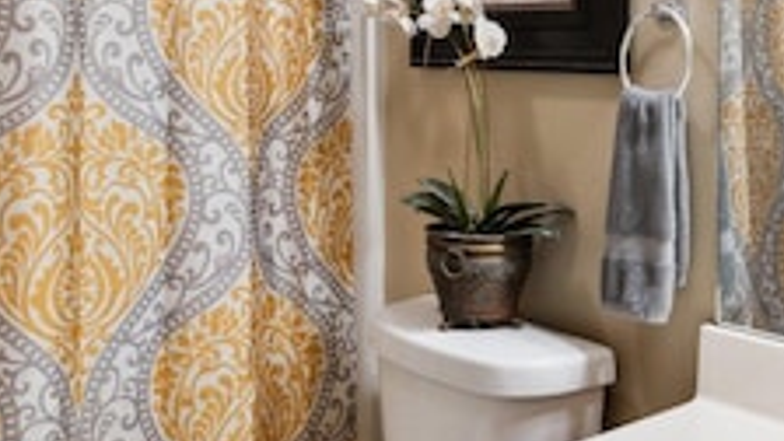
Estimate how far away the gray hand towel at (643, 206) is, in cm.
131.0
